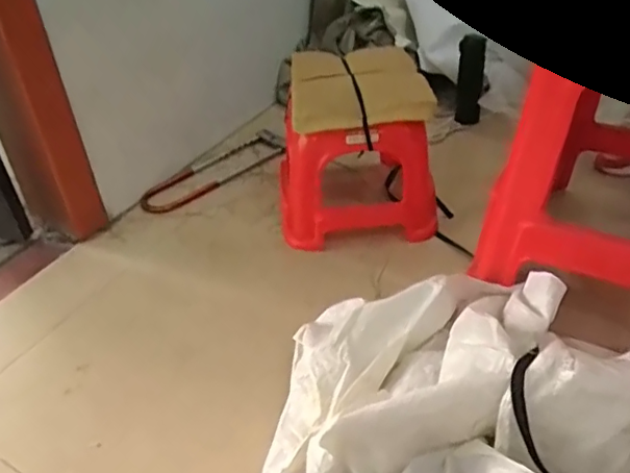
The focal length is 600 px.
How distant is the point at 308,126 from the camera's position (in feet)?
3.418

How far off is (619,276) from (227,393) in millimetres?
633

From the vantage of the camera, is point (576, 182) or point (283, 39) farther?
point (283, 39)

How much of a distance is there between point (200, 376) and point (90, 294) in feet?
0.855

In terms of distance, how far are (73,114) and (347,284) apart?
601 millimetres

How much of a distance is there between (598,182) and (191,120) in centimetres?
97.6

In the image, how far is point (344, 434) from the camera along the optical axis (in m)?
0.664

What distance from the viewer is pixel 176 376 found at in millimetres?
978

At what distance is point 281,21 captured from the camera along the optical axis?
183.9cm

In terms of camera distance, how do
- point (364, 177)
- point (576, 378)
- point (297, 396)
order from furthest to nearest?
point (364, 177) > point (297, 396) > point (576, 378)

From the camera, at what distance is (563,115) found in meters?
0.827

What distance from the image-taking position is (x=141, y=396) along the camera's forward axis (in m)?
0.929

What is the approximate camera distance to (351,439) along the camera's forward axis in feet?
2.207

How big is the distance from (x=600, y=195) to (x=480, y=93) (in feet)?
1.340

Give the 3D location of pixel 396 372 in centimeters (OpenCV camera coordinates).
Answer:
(11.1, 18.5, 81.3)

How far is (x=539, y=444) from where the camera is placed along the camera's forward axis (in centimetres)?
64.0

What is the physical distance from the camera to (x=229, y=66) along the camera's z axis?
167.5 centimetres

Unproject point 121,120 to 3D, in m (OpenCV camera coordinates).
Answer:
(-0.418, -0.250, 1.288)

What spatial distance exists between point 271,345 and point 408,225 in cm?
33.6

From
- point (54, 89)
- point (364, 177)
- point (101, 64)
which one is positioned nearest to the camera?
point (54, 89)

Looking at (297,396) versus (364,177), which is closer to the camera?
(297,396)

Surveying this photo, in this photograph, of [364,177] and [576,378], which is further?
[364,177]

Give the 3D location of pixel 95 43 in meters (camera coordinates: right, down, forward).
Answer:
(-0.429, -0.377, 1.165)
